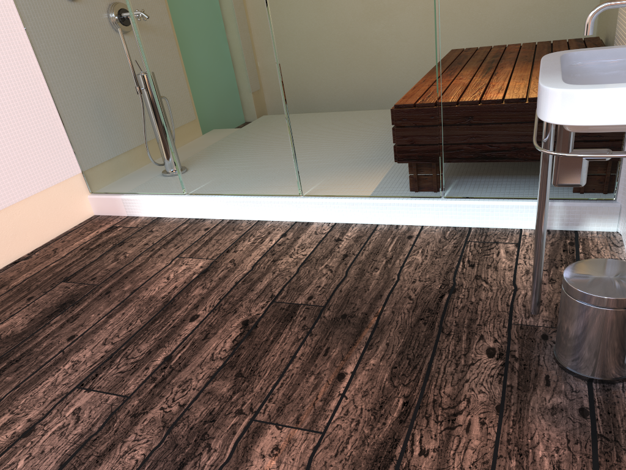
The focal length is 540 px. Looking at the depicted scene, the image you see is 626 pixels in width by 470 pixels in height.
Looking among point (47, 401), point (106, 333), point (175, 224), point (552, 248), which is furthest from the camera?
point (175, 224)

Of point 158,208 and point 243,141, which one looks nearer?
point 243,141

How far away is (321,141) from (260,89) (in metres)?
0.36

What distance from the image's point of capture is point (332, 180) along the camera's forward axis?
8.45 feet

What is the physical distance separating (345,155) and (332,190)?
195 mm

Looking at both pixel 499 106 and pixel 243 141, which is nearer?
pixel 499 106

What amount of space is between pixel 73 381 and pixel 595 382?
1.58m

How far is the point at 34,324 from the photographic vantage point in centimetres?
214

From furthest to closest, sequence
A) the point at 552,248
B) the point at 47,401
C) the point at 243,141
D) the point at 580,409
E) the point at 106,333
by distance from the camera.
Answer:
1. the point at 243,141
2. the point at 552,248
3. the point at 106,333
4. the point at 47,401
5. the point at 580,409

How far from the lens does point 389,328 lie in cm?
181

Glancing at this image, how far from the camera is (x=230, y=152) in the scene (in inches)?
106

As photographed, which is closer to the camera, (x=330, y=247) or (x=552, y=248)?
(x=552, y=248)

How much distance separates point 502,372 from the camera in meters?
1.55

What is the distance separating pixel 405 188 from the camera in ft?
8.09

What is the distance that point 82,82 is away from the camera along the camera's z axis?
2.79 meters

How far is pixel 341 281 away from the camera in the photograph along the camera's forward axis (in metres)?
2.13

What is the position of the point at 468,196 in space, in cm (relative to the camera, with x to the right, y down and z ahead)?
(68, -26, 238)

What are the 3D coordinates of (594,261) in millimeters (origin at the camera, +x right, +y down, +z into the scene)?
(767, 13, 1476)

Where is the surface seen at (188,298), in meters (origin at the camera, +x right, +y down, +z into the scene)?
(-0.50, 0.17, 2.17)

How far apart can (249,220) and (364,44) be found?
107 centimetres

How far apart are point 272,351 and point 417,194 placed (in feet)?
3.56

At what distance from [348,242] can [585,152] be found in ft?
3.61

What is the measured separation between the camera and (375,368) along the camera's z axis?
1641mm
